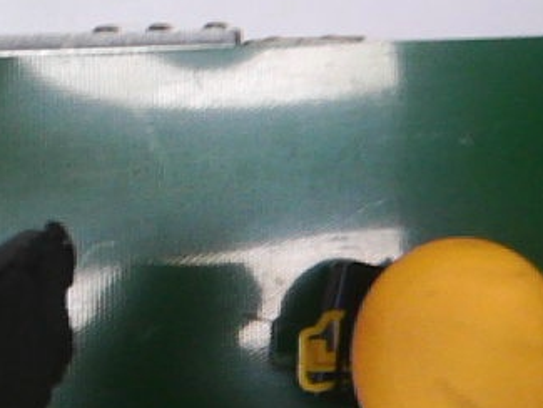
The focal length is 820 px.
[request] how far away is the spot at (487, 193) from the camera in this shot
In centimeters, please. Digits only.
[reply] 21.4
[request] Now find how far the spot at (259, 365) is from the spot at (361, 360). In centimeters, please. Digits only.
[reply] 5.6
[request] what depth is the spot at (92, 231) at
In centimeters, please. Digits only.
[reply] 20.8
